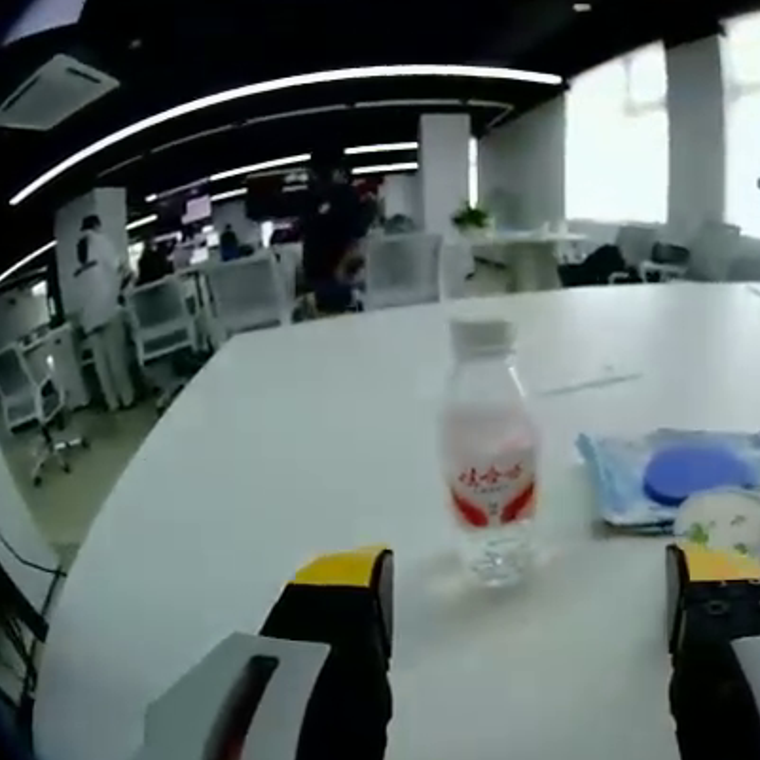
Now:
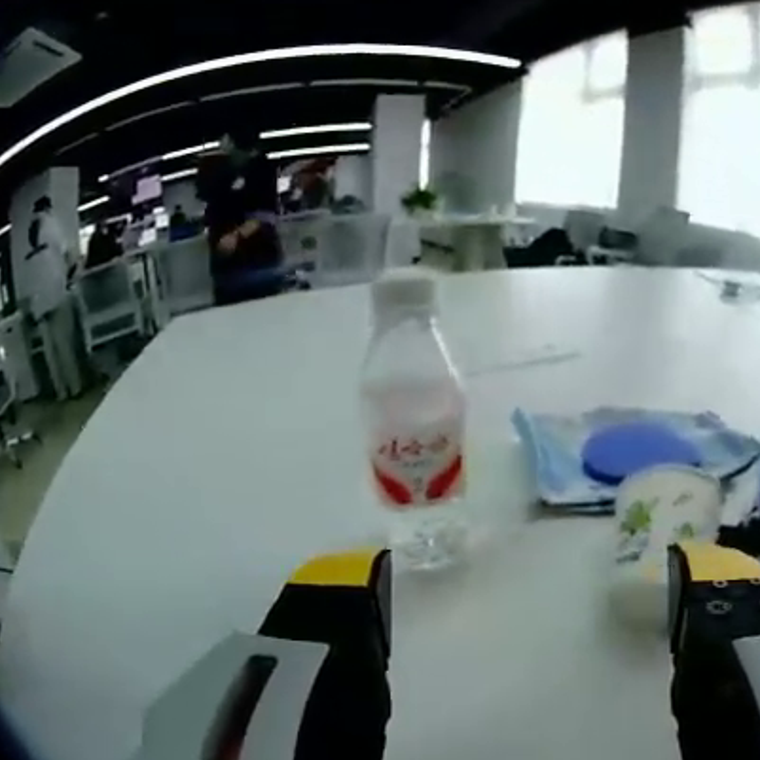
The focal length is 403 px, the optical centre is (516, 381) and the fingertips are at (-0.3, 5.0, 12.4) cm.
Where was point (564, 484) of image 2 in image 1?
[627, 505]
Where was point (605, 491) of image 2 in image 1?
[664, 512]
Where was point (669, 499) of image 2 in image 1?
[726, 520]
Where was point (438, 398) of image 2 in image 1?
[513, 428]
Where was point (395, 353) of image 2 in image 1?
[473, 386]
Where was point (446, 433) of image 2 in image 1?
[520, 461]
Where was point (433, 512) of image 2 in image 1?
[503, 533]
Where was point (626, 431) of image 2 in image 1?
[685, 452]
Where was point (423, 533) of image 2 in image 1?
[491, 552]
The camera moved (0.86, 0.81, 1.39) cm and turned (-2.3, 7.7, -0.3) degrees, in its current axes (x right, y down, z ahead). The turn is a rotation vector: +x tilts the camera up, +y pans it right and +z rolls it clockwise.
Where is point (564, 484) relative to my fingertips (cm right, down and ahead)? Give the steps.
Match in image 1: (627, 505)
Lens distortion: small
Corrected for the turn = (627, 505) rotated by (2.3, -7.7, 0.3) degrees = (569, 485)
Disparity in x = 569 − 564 = 5 px, too small to triangulate
Depth by eye ≈ 30.2 cm
Right of the camera ≈ 3.7 cm
Down from the camera ≈ 8.0 cm
From the fingertips = (right, down, depth) − fingertips = (3.7, 8.0, 30.2) − (-0.3, 5.0, 12.4) = (4.0, 3.0, 17.8) cm
Is that point where the fingertips would close? no
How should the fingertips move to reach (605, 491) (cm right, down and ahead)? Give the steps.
Match in image 1: (664, 512)
Lens distortion: too large to triangulate
Depth by eye ≈ 29.5 cm
Right of the camera ≈ 6.8 cm
Down from the camera ≈ 8.5 cm
From the fingertips = (right, down, depth) − fingertips = (6.8, 8.5, 29.5) − (-0.3, 5.0, 12.4) = (7.1, 3.5, 17.1) cm
Is that point where the fingertips would close? no
